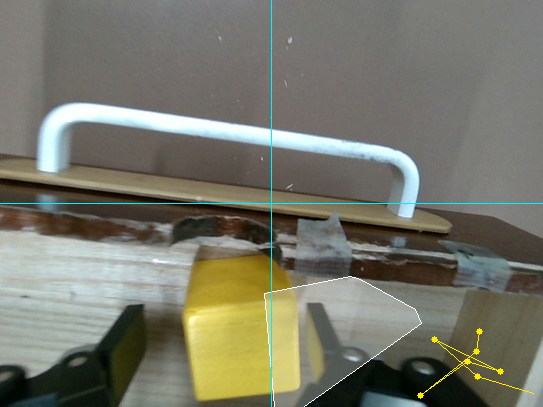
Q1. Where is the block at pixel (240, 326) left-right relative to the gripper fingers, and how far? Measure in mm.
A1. Right by 7 mm.

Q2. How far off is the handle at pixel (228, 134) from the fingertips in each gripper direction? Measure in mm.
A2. Right by 2 mm / up by 82 mm / back by 5 mm.

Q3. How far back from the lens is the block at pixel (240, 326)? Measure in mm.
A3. Roughly 149 mm.

